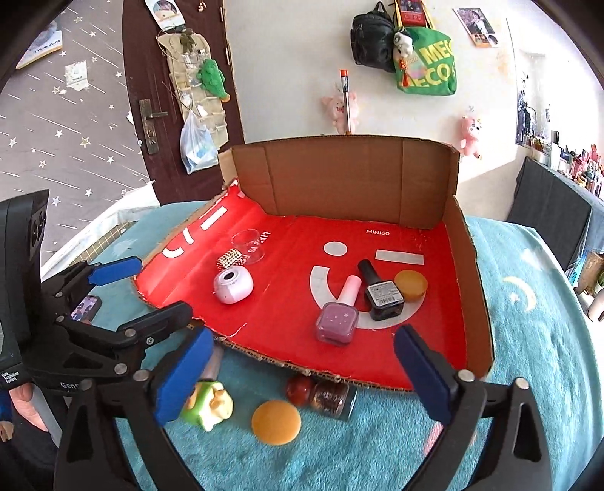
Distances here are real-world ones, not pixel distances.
Query: Please give distance of the spot at pixel (x=439, y=402) from the spot at pixel (x=366, y=430).
Result: 0.112 metres
Query: At what distance from the camera does the spot at pixel (x=356, y=264) appear?
Result: 0.286 metres
Query: is the spot at pixel (x=298, y=106) more distant from the lens than the spot at pixel (x=445, y=220)
Result: yes
Query: Camera distance of the spot at pixel (x=366, y=430)?
Result: 0.139 metres
Query: What's the distance to the spot at pixel (x=156, y=138) from the camera position?
Result: 0.748 metres
Query: How far into the scene is the spot at pixel (x=439, y=402), counting from the camera?
Result: 0.060 metres
Query: If I'm looking through this camera, how far away is the spot at pixel (x=393, y=415)?
Result: 0.144 metres
Query: Estimate how far the spot at pixel (x=156, y=138) lies from the spot at pixel (x=356, y=264) in the physical scene.
Result: 1.002 metres
